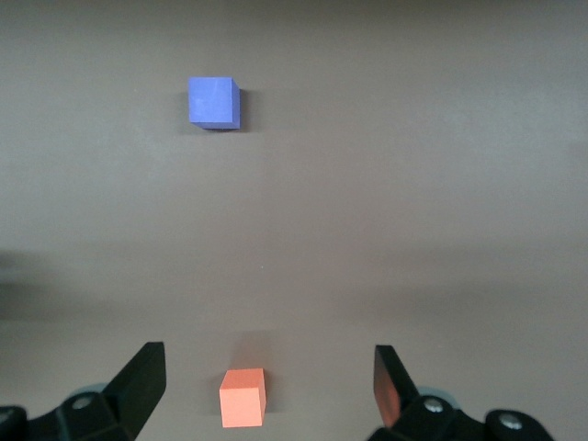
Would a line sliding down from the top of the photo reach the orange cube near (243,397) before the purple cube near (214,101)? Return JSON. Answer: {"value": "no"}
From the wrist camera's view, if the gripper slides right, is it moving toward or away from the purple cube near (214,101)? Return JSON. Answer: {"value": "away from"}
